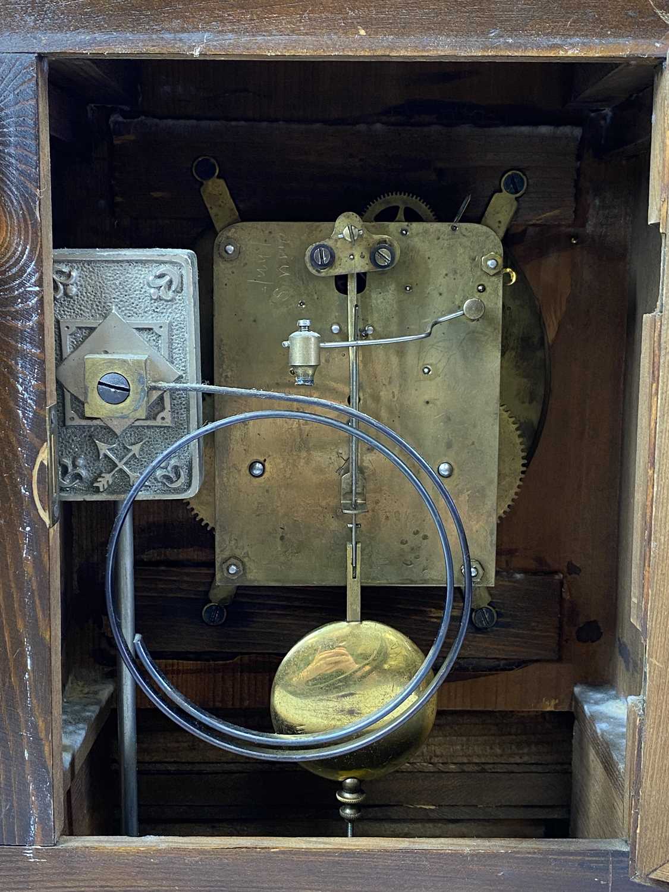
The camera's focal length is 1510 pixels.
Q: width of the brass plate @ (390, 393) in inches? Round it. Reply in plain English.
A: 4 inches wide.
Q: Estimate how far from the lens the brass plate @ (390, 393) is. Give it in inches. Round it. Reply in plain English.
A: Approximately 22 inches.
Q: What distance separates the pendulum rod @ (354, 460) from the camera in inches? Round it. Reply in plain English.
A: It's roughly 22 inches from the lens.
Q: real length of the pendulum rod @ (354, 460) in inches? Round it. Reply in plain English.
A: around 5 inches
